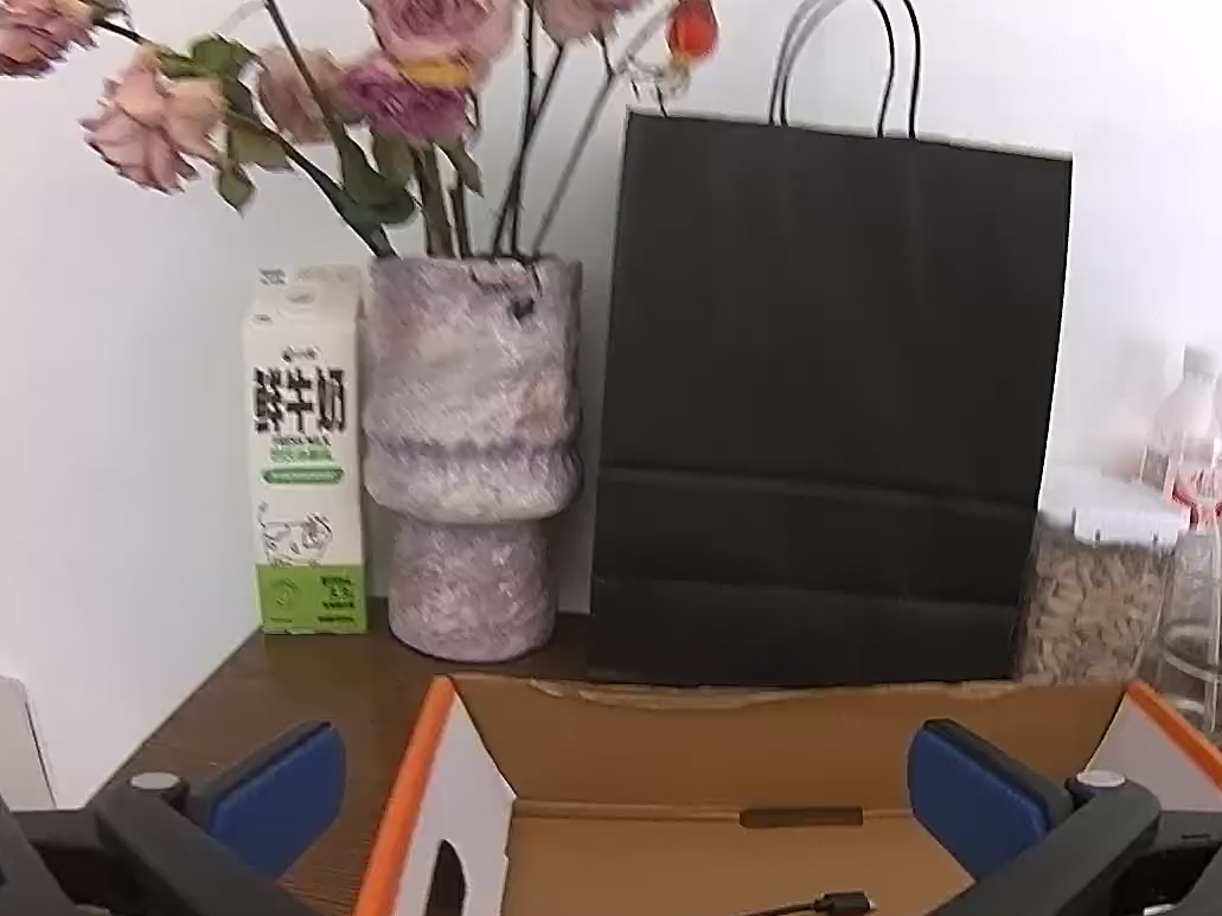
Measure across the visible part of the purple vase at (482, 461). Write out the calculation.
True size: about 12.4 cm
Edges: (365, 460), (578, 462)
Apparent size = sqrt((578 - 365)^2 + (462 - 460)^2) = 213 px
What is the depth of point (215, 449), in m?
0.619
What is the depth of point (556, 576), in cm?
55.8
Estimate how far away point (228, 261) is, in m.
0.578
